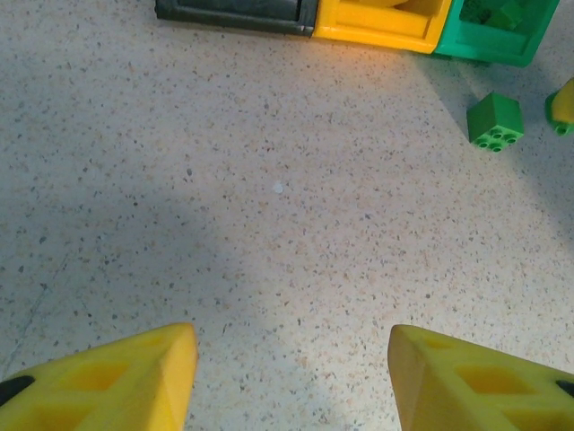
Report the depth value at the spot at pixel (35,113).
A) 127 millimeters
B) 224 millimeters
B) 224 millimeters
Report the depth value at the spot at pixel (180,231).
A) 478 millimeters
B) 225 millimeters
B) 225 millimeters
Report the depth value at the spot at pixel (91,201).
A) 216 millimeters
B) 118 millimeters
A) 216 millimeters
Report the depth value at the spot at pixel (423,22).
A) 66 millimeters
B) 305 millimeters
C) 142 millimeters
B) 305 millimeters
Report the depth value at the spot at pixel (382,360).
A) 234 millimeters
B) 109 millimeters
C) 500 millimeters
A) 234 millimeters
Report the depth value at the spot at pixel (110,126).
A) 348 millimeters
B) 236 millimeters
B) 236 millimeters
Kindly provide the distance between the spot at pixel (423,22) and the spot at pixel (382,360).
A) 193 millimeters
B) 282 millimeters
B) 282 millimeters
